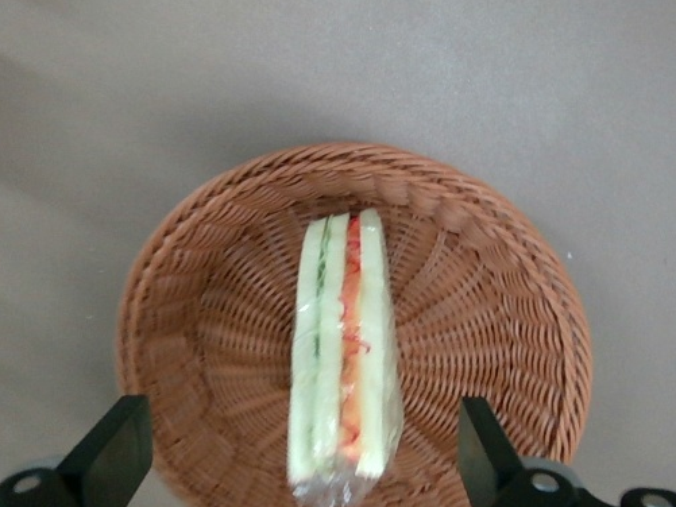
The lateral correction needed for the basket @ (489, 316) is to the right.
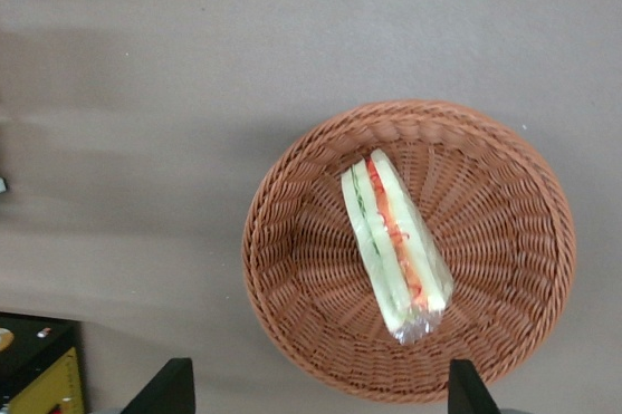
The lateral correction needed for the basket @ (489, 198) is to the right.
